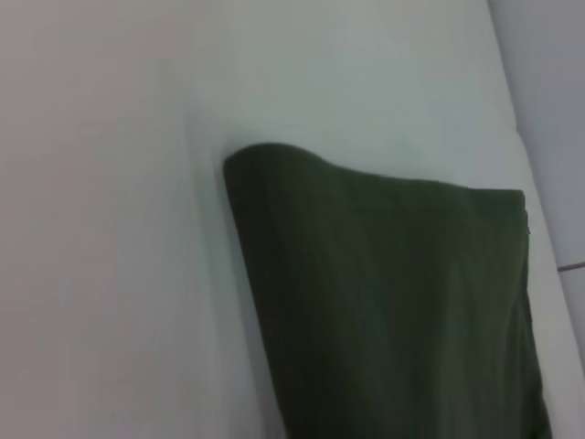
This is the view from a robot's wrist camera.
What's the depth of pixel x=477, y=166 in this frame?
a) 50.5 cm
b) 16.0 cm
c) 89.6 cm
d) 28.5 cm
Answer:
a)
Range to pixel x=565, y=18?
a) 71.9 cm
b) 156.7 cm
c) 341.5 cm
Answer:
a)
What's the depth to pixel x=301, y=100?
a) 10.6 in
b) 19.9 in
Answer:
a)
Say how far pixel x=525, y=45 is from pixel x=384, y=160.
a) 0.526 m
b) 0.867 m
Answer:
a)
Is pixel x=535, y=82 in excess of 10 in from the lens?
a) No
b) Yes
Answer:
b)
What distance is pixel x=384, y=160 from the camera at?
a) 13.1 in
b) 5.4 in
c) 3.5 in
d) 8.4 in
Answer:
a)
